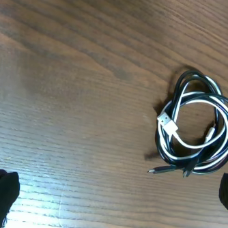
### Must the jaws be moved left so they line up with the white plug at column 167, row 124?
No

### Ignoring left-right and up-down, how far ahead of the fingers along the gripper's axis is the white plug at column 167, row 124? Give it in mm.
147 mm

